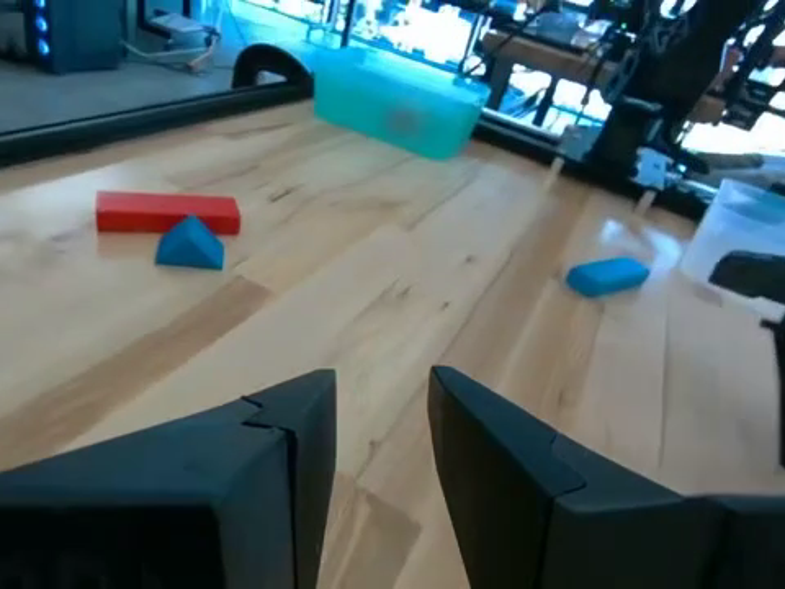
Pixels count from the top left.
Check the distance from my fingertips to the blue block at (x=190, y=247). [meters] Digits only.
0.237
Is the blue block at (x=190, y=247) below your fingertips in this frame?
no
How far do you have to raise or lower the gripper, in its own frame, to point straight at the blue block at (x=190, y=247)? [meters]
0.024 down
